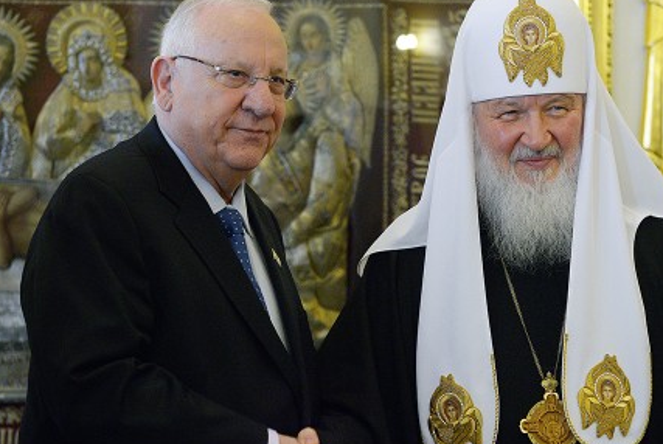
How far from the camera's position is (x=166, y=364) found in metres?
2.77

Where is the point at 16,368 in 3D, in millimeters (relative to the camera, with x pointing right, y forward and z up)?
(-1108, 4250, -516)

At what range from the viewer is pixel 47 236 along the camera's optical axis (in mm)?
2706

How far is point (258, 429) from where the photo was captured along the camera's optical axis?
2.70 m

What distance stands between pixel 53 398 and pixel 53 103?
189 cm

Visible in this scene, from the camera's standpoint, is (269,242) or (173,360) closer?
(173,360)

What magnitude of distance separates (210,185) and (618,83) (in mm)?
1987

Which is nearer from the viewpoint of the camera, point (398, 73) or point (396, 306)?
point (396, 306)

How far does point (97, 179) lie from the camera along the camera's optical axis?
2.79m

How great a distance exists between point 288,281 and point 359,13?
4.90ft

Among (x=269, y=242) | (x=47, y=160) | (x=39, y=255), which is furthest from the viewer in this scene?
(x=47, y=160)

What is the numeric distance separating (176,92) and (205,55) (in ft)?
0.41

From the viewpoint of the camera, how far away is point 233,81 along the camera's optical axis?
9.74ft

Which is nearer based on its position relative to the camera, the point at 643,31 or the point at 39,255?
the point at 39,255

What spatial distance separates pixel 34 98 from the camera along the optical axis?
14.1ft

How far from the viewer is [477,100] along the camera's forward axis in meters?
3.37

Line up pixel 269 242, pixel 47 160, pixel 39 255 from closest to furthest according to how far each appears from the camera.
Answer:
pixel 39 255 → pixel 269 242 → pixel 47 160

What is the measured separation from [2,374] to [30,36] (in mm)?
1204

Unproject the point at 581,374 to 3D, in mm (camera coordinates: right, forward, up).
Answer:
(658, 3129, -403)

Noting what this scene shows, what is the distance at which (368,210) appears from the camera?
4393 mm

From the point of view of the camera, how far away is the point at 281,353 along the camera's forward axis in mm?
2903

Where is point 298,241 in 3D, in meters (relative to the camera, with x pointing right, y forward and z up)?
(-0.12, 4.36, -0.07)

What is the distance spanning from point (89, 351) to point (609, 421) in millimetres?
1352
